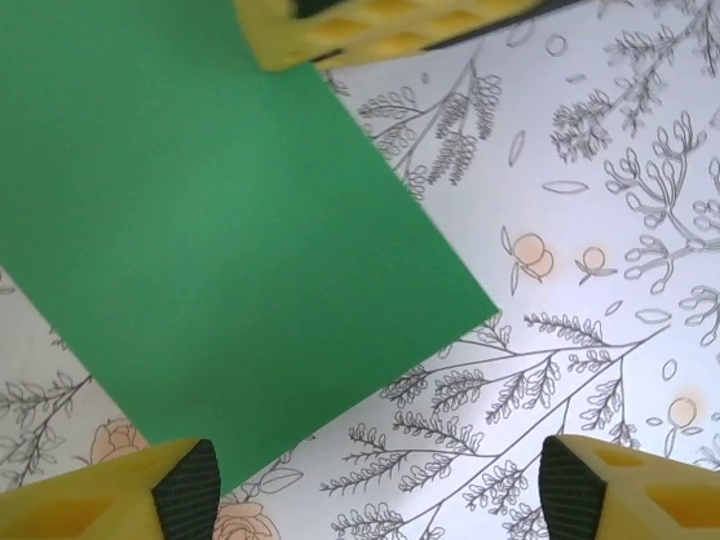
In the comparison between the surface at [526, 335] and the surface at [129, 56], the closer to the camera is the surface at [129, 56].
Out of the surface at [557, 513] and the surface at [380, 226], closest to the camera is the surface at [557, 513].
Checking the surface at [131, 425] against the surface at [343, 109], the one with less depth is the surface at [343, 109].
